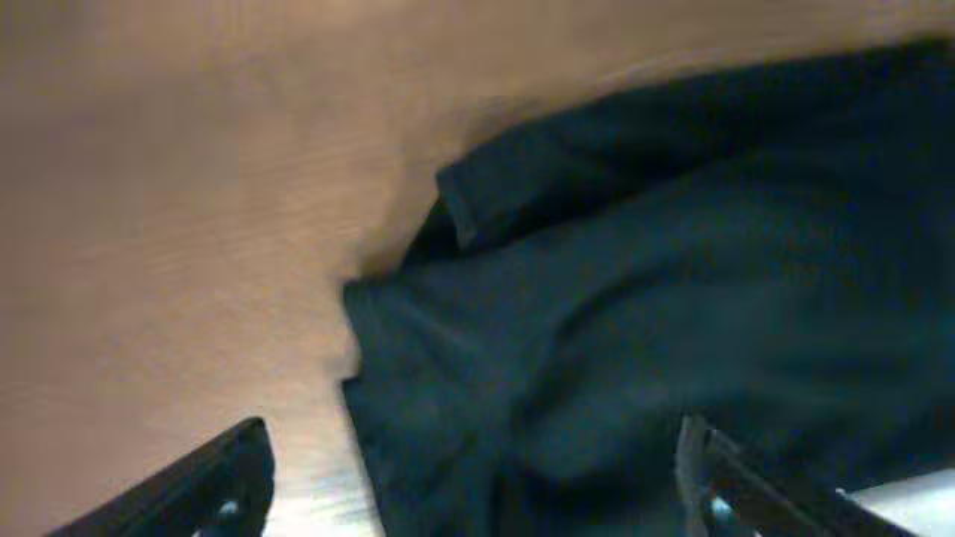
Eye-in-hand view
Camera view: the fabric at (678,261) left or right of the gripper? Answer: Right
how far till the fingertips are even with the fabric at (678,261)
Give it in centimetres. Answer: 13.9 centimetres
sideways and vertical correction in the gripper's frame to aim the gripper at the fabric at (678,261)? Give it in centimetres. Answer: 9.5 centimetres to the right and 2.6 centimetres down
